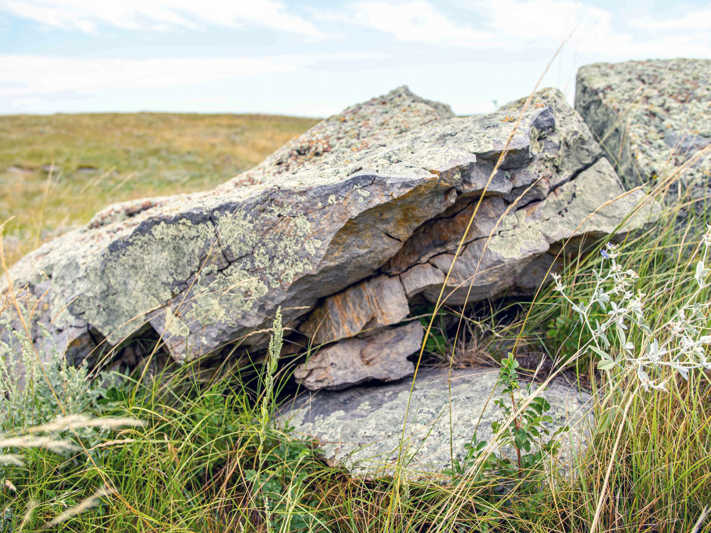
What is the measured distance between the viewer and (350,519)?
2.17 meters

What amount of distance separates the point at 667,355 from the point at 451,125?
7.60ft

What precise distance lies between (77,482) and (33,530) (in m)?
0.26

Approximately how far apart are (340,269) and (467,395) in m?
1.21

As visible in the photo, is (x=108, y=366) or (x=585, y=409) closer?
(x=585, y=409)

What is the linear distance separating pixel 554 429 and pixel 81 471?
2.76 metres

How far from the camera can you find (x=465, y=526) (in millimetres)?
2037

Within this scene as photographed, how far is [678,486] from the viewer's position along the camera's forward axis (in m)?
1.90

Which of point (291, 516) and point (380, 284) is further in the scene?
point (380, 284)

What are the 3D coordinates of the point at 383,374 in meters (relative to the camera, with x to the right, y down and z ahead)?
(0.22, 0.83, 3.24)

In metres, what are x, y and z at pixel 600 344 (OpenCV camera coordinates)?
(1.69, 0.54, 2.83)

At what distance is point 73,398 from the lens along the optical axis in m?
3.01

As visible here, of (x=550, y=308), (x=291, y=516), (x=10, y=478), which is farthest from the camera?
(x=550, y=308)

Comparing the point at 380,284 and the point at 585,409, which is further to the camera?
the point at 380,284

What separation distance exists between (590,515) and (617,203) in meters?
2.54

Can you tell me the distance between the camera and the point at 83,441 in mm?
2819

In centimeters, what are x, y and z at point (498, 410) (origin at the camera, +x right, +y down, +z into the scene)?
(90, 90, 258)

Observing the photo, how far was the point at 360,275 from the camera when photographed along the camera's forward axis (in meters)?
3.14

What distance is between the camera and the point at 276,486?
238 cm

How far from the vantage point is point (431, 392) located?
292 cm

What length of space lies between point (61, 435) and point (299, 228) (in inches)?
80.1

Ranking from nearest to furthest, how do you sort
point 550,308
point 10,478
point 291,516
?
1. point 291,516
2. point 10,478
3. point 550,308

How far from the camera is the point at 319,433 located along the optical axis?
2.87m
